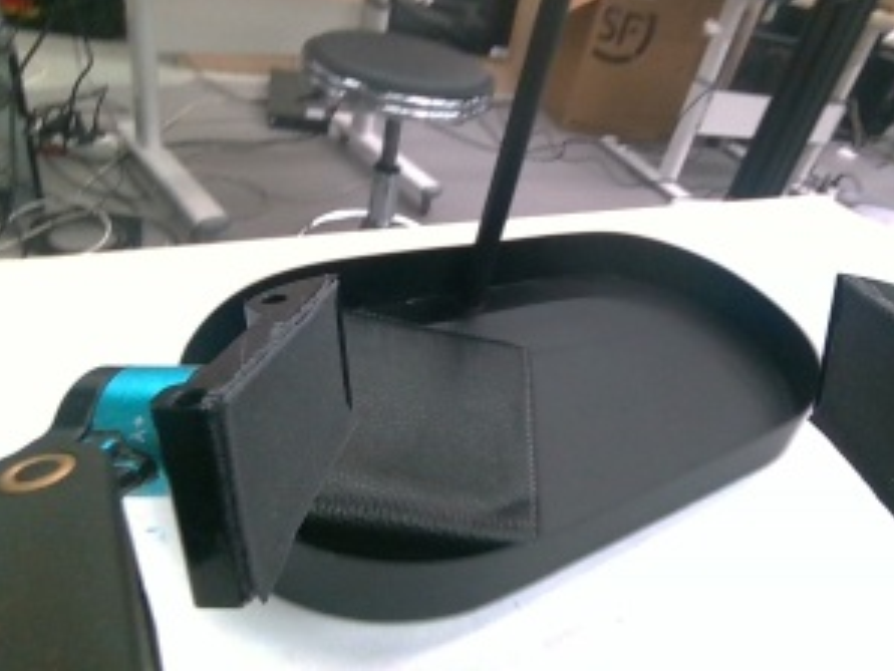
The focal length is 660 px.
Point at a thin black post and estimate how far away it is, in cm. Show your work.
Location: (838, 16)
Edges: (793, 61), (836, 83)
Size in pixels = sqrt((836 - 793)^2 + (83 - 61)^2) = 48 px
True size: about 9.3 cm
Depth = focal length * true size / size in pixels = 660 * 9.3 / 48 = 127.9 cm
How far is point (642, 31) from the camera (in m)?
2.41
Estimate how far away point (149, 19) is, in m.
1.43
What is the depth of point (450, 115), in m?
1.04
